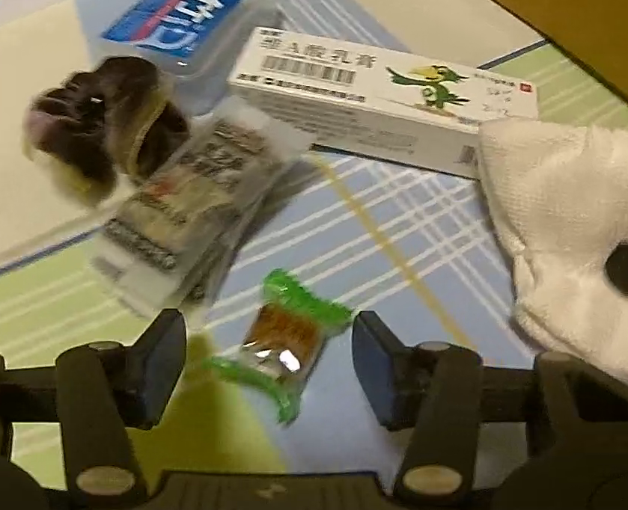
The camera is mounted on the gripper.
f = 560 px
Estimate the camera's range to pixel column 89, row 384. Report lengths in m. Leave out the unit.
0.087
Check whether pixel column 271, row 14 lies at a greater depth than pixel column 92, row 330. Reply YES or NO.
YES
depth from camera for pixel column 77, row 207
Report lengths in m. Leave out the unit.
0.211
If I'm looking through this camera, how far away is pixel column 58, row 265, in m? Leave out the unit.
0.197
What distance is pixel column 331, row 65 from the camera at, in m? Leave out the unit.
0.219
